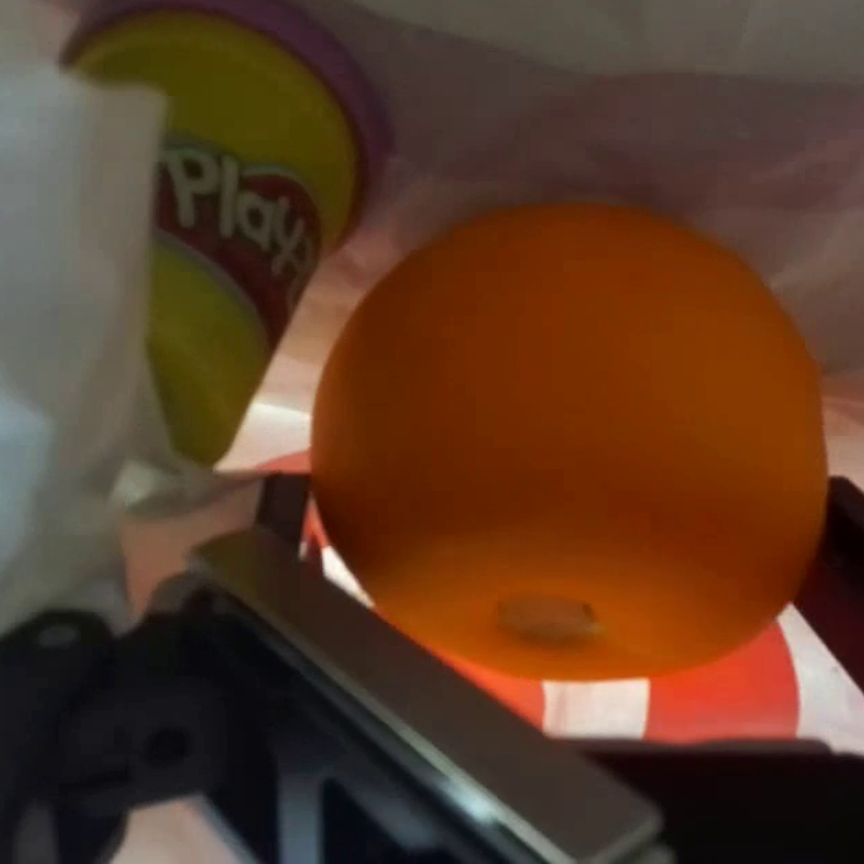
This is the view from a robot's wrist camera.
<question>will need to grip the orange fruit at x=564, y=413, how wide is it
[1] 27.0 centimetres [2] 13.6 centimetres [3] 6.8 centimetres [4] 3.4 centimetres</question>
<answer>3</answer>
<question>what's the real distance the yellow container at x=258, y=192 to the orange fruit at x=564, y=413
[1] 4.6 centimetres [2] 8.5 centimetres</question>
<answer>1</answer>
